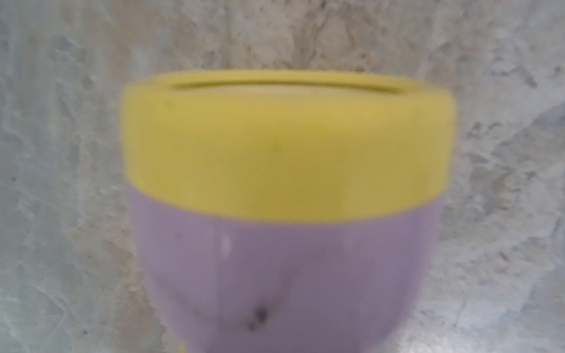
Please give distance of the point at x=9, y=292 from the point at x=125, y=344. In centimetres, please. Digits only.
3.5
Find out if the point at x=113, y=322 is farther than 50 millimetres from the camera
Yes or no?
yes
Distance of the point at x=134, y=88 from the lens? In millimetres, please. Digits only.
79
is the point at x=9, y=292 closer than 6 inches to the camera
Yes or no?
yes
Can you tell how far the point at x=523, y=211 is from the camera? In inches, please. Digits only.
3.0
